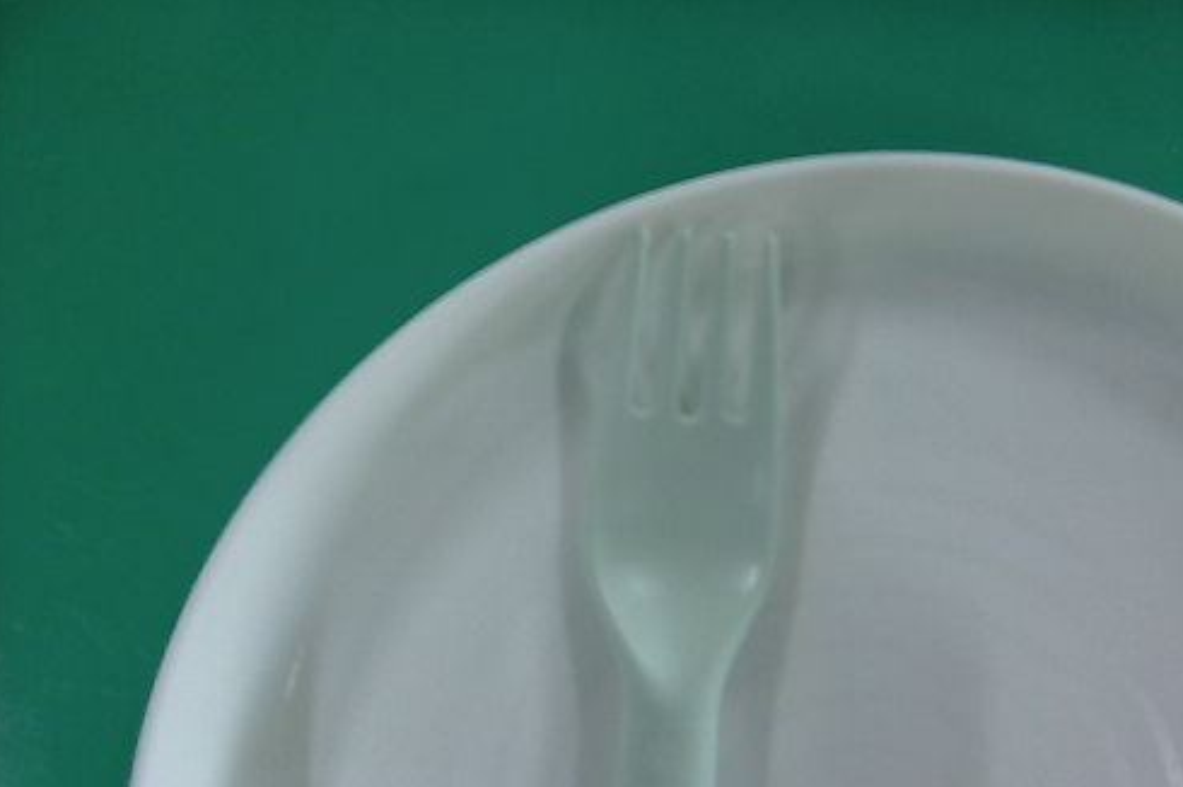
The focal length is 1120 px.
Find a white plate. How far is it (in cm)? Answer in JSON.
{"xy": [1073, 686], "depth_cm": 15.3}
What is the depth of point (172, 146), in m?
0.154
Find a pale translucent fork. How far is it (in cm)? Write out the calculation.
Position in the image: (686, 414)
Opposite edges: (597, 594), (763, 600)
Size in pixels = √((763 − 597)² + (600 − 594)²) = 166 px
True size ≈ 2.3 cm
Depth = focal length × true size / size in pixels = 1120 × 2.3 / 166 = 15.5 cm
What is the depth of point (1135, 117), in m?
0.154
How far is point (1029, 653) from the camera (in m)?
0.153
